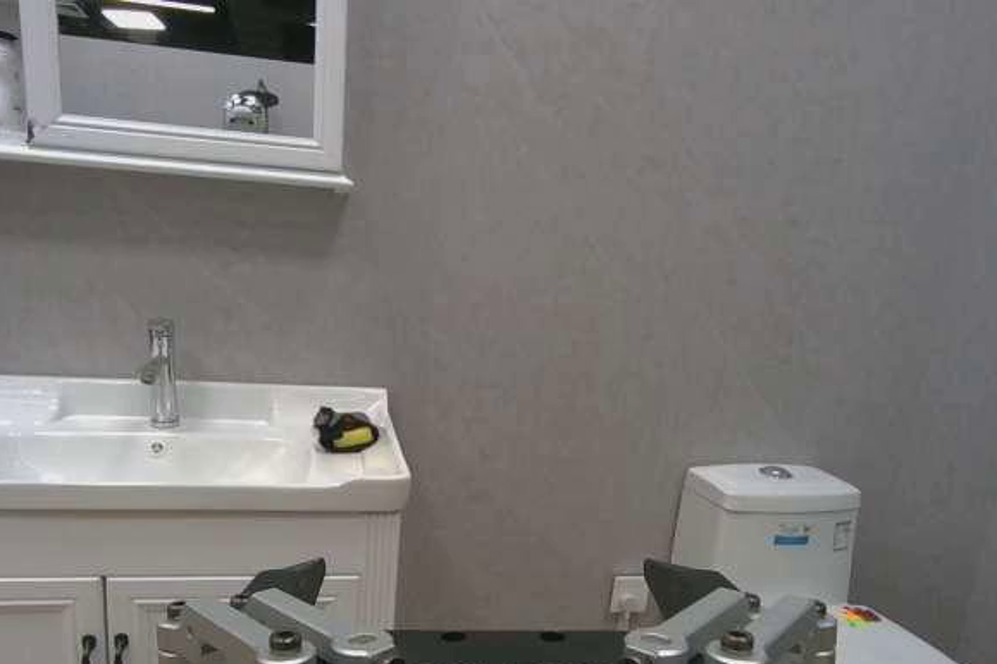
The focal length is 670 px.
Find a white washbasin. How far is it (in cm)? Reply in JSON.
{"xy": [23, 442], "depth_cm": 112.0}
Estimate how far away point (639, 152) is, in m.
1.334
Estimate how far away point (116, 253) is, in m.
1.201
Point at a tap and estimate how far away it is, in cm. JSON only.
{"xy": [157, 374], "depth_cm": 117.0}
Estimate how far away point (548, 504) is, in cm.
147.4
